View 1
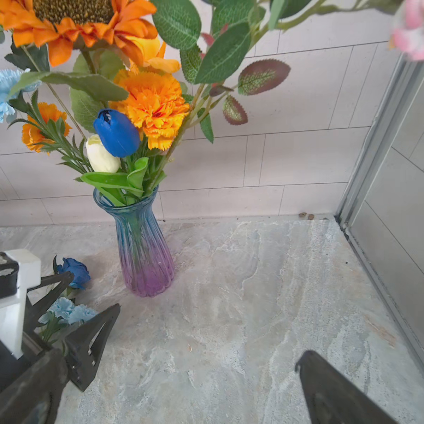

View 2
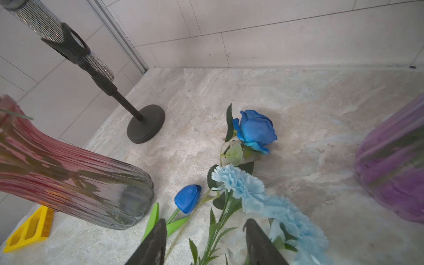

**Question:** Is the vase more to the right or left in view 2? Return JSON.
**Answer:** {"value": "left"}

